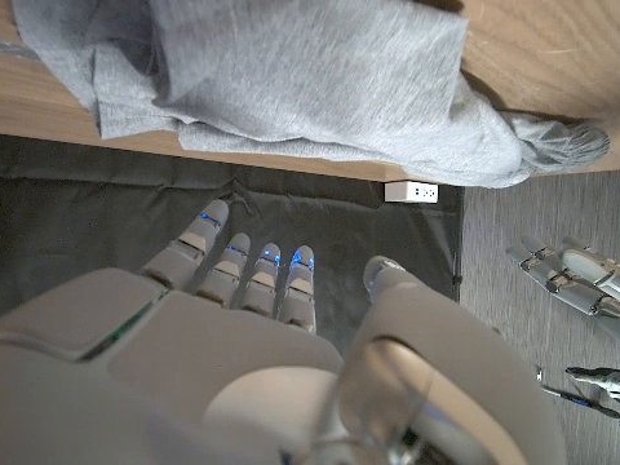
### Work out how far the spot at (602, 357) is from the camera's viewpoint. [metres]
~1.543 m

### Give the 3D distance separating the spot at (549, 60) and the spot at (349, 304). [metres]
~0.574 m

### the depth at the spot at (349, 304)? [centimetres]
~70.3 cm

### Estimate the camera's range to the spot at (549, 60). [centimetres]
~19.2 cm

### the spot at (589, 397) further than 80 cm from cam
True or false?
True

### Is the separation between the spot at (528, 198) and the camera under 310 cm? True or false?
True

